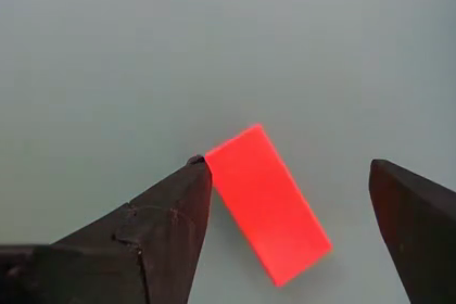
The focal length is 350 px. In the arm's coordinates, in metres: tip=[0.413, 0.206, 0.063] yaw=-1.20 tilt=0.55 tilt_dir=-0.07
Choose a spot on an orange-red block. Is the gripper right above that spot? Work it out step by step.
Orange-red block: pixel (266, 203)
Spot straight below the gripper: (266, 170)
Gap right in the picture: about -0.001 m
Gap up in the picture: about -0.013 m
Picture right, in the arm's axes = (cos(yaw), sin(yaw)) = (cos(-1.20), sin(-1.20)) = (0.362, -0.932)
Picture up, in the arm's axes = (-sin(yaw), cos(yaw)) = (0.932, 0.362)
Move = gap right * picture right + gap up * picture up = -0.001 * (0.362, -0.932) + (-0.013) * (0.932, 0.362) = (-0.012, -0.004) m
New position = tip + move = (0.413, 0.206) + (-0.012, -0.004) = (0.401, 0.202) m
Length of the move = sqrt((-0.012)^2 + (-0.004)^2) = 0.013 m
Lined up (within 0.02 m)? 0.013 < 0.02, so yes
